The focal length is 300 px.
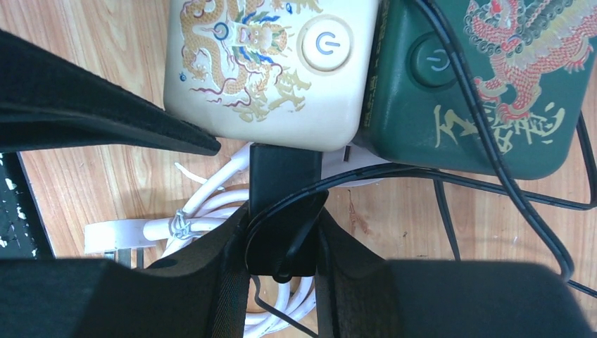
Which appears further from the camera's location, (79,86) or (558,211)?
(558,211)

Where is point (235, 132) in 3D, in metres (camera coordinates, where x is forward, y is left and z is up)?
(0.086, 0.017, 0.010)

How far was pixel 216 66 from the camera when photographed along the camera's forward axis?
0.271 feet

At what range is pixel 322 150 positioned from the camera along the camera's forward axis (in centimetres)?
9.3

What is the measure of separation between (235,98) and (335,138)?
31 mm

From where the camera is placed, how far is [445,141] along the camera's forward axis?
3.42 inches

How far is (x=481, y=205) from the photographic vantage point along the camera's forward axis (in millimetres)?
179

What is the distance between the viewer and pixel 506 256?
186mm

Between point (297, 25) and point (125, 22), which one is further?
point (125, 22)

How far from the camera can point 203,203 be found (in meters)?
0.180

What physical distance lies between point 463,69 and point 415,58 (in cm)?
1.3

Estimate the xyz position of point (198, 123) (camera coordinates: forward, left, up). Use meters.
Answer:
(0.085, 0.027, 0.012)

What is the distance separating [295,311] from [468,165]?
154 millimetres

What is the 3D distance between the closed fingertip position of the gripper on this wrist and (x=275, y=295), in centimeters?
8.3

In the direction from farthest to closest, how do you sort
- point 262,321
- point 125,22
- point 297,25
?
point 262,321
point 125,22
point 297,25

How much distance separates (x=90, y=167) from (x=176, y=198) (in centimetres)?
5.6

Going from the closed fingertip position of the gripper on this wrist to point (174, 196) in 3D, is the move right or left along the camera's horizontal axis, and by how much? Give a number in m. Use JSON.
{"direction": "left", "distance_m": 0.069}

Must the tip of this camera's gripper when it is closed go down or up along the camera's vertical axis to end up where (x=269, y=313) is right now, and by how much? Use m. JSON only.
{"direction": "down", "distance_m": 0.076}

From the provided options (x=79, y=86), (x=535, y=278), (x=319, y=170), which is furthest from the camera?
(x=319, y=170)

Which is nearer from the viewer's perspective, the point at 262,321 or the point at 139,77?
the point at 139,77

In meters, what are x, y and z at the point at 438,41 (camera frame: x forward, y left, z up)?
(0.082, -0.039, 0.034)

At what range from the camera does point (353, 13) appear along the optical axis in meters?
0.082

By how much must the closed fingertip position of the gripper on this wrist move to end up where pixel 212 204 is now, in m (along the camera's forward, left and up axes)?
(0.029, 0.043, -0.002)

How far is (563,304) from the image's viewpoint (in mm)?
31

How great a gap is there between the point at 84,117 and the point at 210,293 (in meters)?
0.050

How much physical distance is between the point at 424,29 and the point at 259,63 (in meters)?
0.046

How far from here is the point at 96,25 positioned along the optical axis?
0.167 metres
